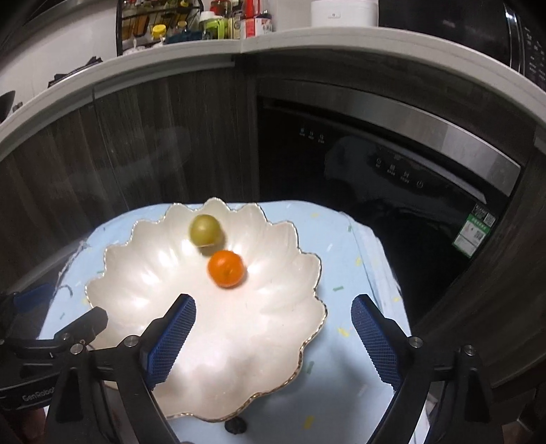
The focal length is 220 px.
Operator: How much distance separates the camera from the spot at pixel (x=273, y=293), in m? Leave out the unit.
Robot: 0.258
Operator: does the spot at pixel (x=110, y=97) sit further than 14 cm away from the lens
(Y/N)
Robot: Y.
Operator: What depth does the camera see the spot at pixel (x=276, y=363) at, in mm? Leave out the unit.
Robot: 175
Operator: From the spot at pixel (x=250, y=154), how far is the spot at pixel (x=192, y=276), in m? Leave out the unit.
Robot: 0.469
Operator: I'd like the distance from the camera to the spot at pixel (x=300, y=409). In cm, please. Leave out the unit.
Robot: 15.7
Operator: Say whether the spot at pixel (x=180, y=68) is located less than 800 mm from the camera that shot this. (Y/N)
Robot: Y.
